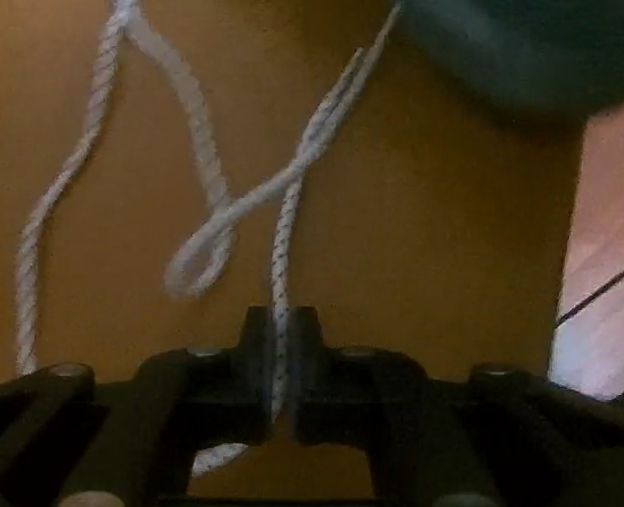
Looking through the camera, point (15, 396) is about 3.4 in away.
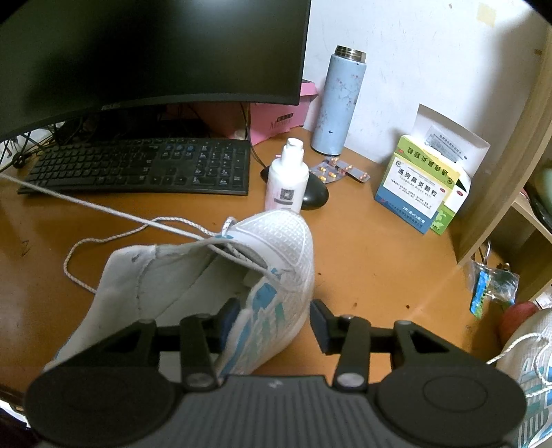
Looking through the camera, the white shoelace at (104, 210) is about 11.8 in away.
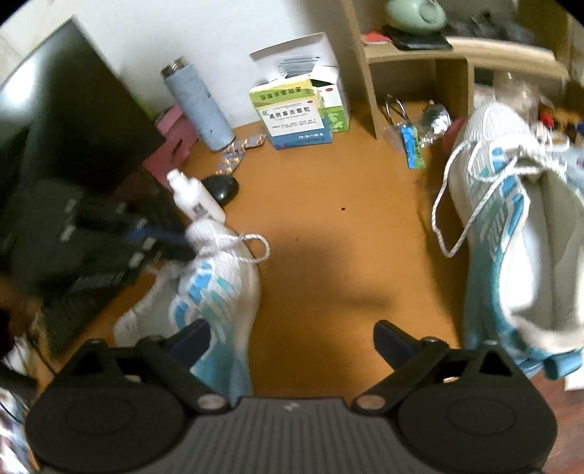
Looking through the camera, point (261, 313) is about 11.6 in away.
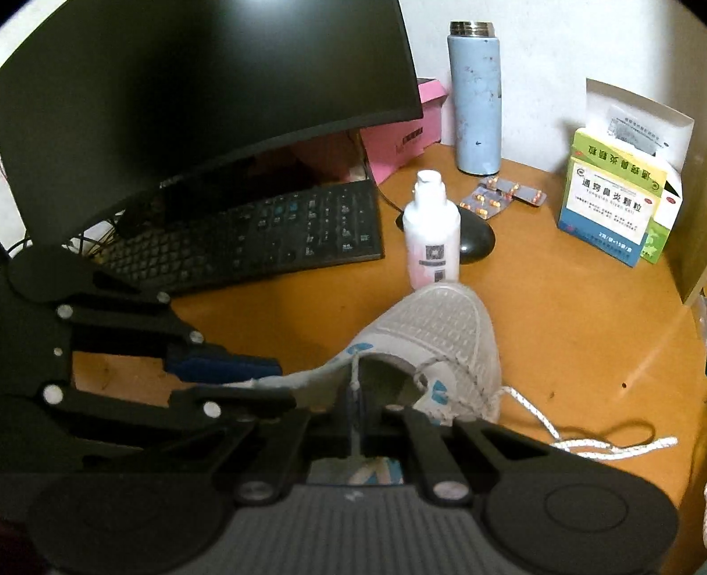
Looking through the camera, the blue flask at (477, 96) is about 13.2 in away.
